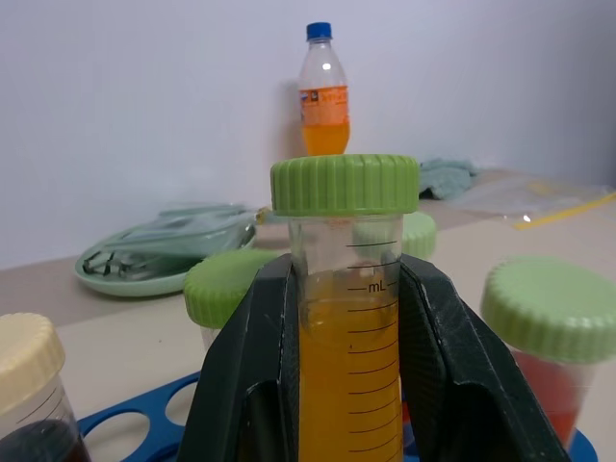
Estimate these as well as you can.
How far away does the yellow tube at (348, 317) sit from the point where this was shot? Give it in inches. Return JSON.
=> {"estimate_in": 3.3}
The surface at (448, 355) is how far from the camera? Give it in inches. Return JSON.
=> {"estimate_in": 2.4}
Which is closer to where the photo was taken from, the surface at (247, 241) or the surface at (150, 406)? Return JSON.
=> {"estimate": "surface at (150, 406)"}
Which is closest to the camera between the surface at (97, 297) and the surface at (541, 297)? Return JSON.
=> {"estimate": "surface at (541, 297)"}
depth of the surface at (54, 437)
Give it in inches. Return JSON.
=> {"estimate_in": 4.3}
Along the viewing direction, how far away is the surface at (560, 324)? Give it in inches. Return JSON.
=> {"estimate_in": 3.8}
